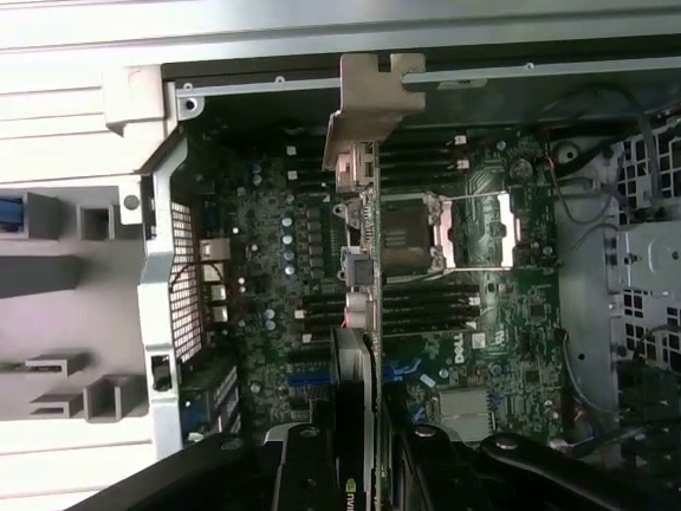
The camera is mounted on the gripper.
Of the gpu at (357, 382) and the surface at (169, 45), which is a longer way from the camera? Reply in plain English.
Farther: the surface at (169, 45)
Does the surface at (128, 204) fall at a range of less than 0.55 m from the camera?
Yes.
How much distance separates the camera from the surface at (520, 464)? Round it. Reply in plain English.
Estimated at 0.09 m.
